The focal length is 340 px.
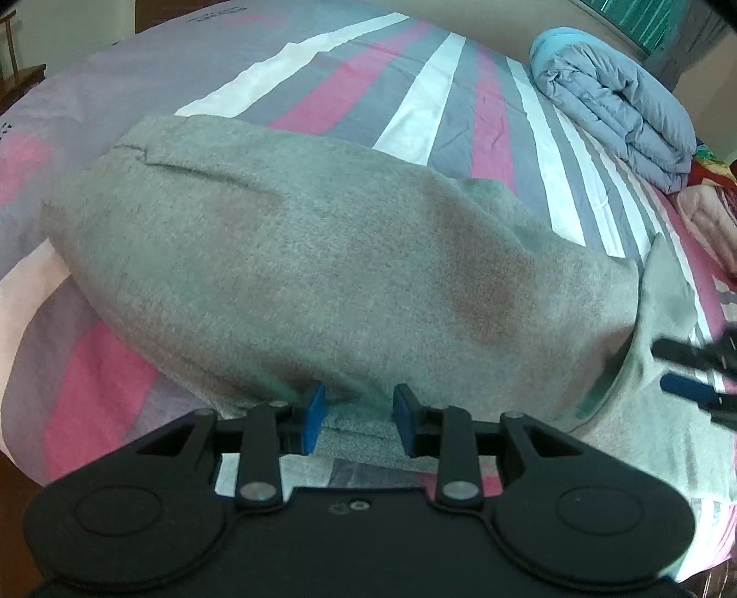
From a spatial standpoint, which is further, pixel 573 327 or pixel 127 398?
pixel 573 327

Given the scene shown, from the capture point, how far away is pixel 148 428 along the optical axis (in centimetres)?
13.6

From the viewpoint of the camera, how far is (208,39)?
38.7cm

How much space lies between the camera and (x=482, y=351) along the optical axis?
18.2cm

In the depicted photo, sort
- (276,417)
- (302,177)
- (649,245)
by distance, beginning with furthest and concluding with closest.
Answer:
1. (649,245)
2. (302,177)
3. (276,417)

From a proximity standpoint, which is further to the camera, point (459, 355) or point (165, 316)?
point (459, 355)

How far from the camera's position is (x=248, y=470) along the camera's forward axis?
0.065m

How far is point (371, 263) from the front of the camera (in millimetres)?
198

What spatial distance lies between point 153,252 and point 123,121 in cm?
22.9

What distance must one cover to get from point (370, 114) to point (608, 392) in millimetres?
358

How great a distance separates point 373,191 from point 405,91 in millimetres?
297

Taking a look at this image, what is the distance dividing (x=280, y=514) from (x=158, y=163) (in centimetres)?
22.1

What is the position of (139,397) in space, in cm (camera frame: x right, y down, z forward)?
(-11.5, 4.5, 14.2)

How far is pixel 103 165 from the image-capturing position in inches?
6.34

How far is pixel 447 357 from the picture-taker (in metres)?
0.176

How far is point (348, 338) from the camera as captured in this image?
17.2 centimetres

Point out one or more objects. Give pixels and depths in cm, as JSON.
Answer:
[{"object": "folded blue-grey quilt", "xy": [617, 115], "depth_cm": 60.9}, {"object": "bedsheet", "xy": [429, 106], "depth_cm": 39.8}, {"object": "grey pants", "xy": [323, 258], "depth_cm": 19.2}]

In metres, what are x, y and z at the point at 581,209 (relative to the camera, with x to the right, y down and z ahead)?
(0.293, -0.135, 0.381)
